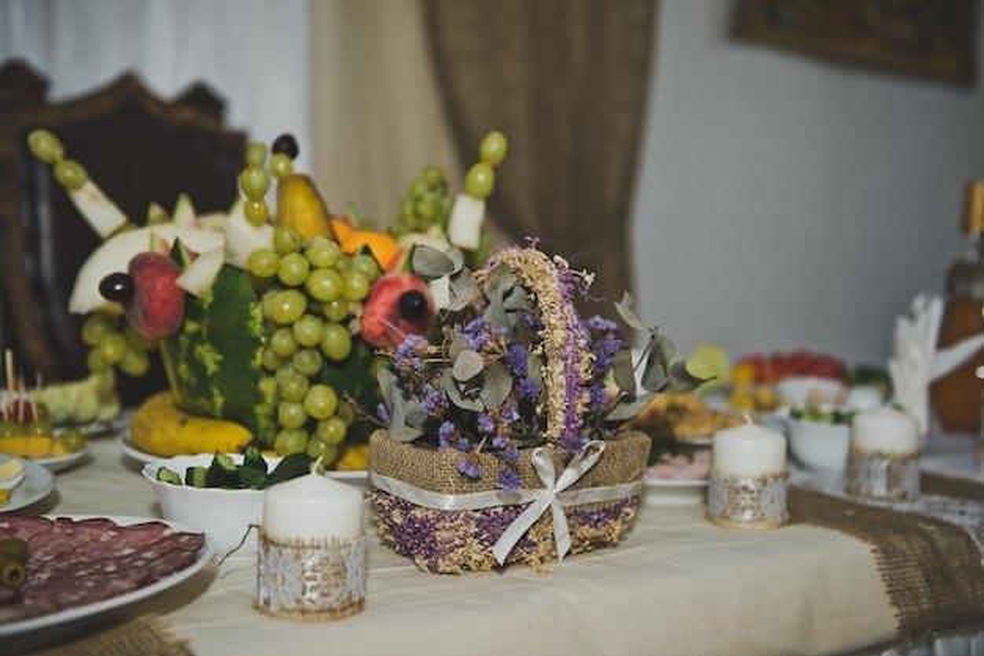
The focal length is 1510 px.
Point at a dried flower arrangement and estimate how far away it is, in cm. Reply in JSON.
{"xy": [511, 405], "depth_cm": 109.3}
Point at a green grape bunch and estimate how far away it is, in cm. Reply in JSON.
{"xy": [310, 332], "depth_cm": 122.5}
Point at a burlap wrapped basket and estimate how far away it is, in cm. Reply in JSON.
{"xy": [477, 532], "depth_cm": 108.4}
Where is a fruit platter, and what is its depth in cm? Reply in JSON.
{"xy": [264, 301], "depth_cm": 125.3}
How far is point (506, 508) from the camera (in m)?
1.095
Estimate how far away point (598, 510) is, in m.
1.138
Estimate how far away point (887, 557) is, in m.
1.212
